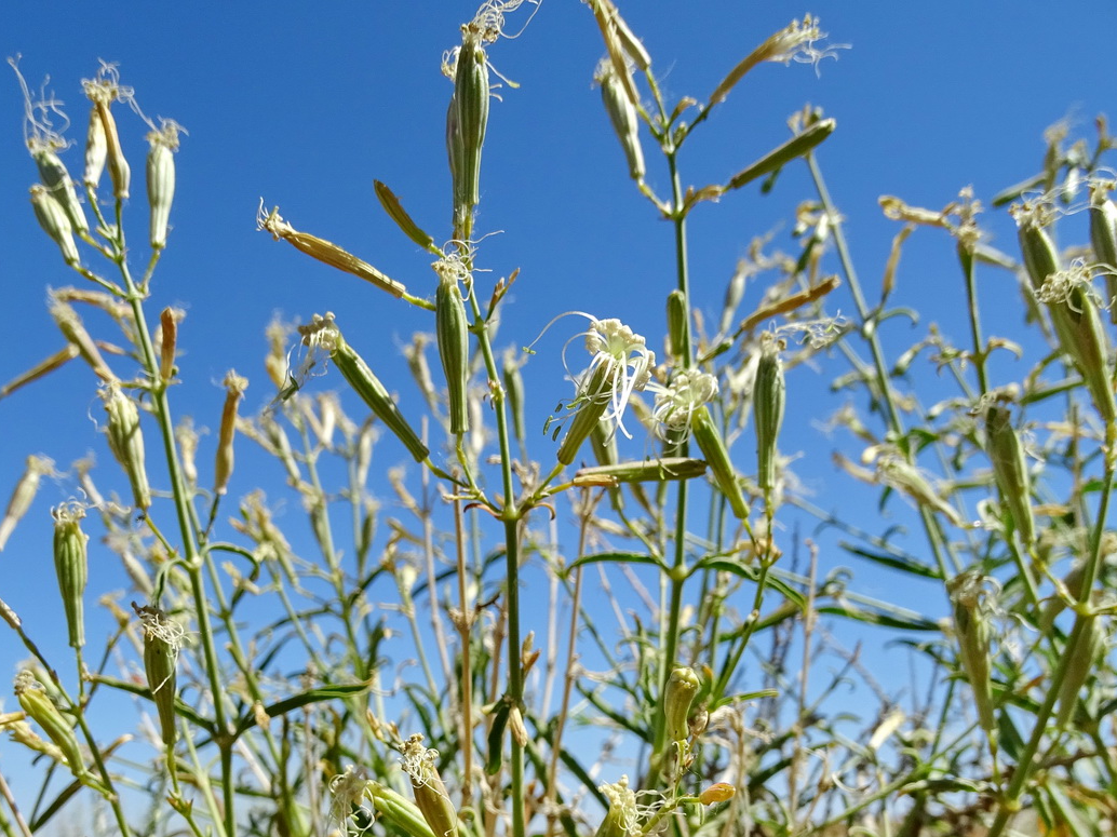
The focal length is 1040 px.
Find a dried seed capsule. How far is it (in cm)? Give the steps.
Position in the image: (468, 126)
Opposite edges: (462, 239), (471, 23)
Span in the image = sqrt((471 - 462)^2 + (239 - 23)^2) = 216 px
True span ≈ 2.6 cm
Depth = focal length * true span / span in the image = 1040 * 2.6 / 216 = 12.5 cm
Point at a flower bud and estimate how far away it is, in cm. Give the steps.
Position in the image: (453, 342)
Opposite edges: (446, 260), (460, 434)
Span in the image = sqrt((460 - 446)^2 + (434 - 260)^2) = 175 px
True span ≈ 2.1 cm
Depth = focal length * true span / span in the image = 1040 * 2.1 / 175 = 12.5 cm
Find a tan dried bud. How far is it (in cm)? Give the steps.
Position in the image: (228, 431)
Opposite edges: (219, 495), (236, 374)
Span in the image = sqrt((236 - 219)^2 + (495 - 374)^2) = 122 px
True span ≈ 2.0 cm
Depth = focal length * true span / span in the image = 1040 * 2.0 / 122 = 17.0 cm
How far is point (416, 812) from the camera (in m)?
0.124
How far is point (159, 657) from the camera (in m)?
0.136
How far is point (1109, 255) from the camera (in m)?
0.143
